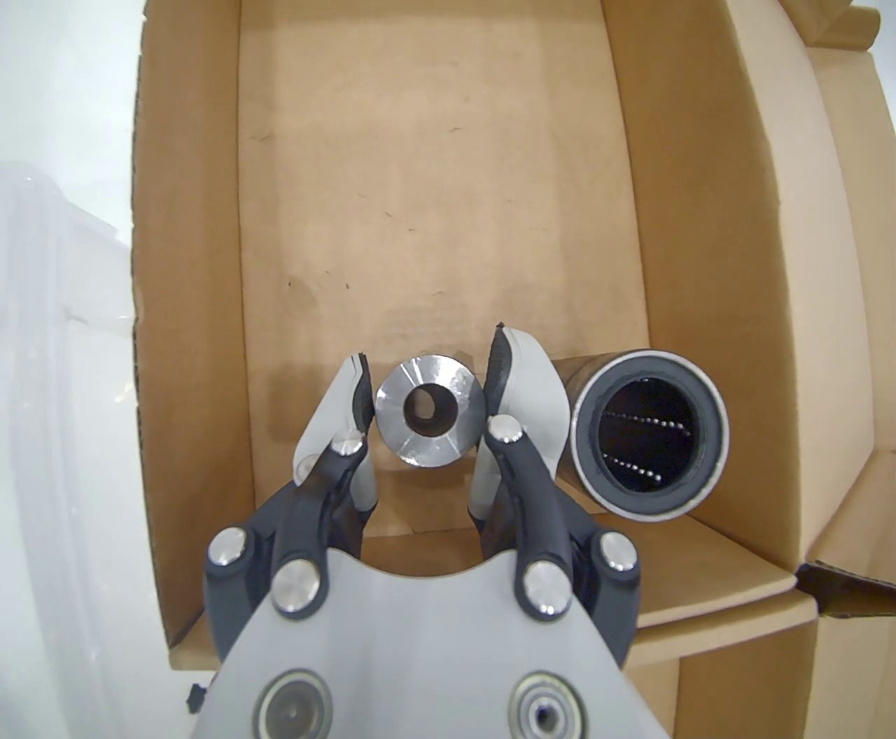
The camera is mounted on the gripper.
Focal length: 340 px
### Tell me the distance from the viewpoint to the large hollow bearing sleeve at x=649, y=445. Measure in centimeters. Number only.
12

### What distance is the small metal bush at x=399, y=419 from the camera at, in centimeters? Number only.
11

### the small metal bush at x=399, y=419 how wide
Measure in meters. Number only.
0.04

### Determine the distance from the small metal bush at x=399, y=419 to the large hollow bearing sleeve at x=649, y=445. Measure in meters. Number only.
0.09

